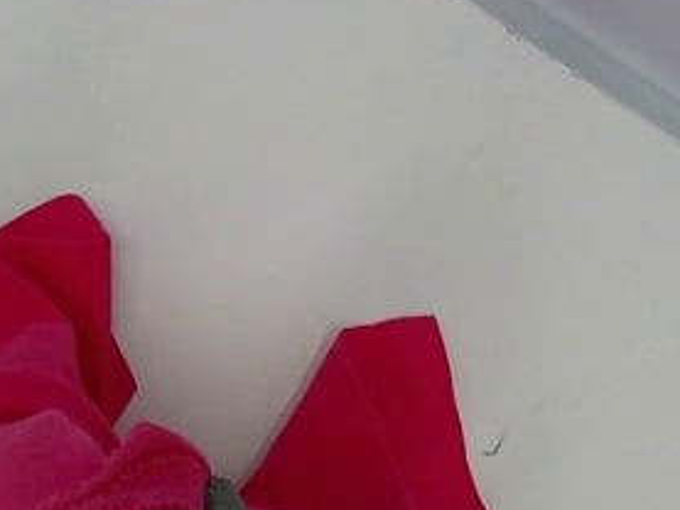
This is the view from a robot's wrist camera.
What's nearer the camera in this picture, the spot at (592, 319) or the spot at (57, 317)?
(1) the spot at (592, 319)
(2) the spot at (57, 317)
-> 2
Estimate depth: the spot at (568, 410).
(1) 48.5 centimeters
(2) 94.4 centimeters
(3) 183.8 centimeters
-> 1
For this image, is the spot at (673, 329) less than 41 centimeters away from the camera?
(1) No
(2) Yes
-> 1
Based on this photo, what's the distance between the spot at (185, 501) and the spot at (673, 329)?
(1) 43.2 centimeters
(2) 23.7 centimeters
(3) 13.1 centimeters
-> 1
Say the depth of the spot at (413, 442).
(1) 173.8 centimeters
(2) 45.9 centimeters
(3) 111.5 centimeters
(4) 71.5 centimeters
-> 2
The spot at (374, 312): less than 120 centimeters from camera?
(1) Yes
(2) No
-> 1
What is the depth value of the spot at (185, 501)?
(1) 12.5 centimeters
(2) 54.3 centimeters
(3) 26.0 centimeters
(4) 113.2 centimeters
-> 1
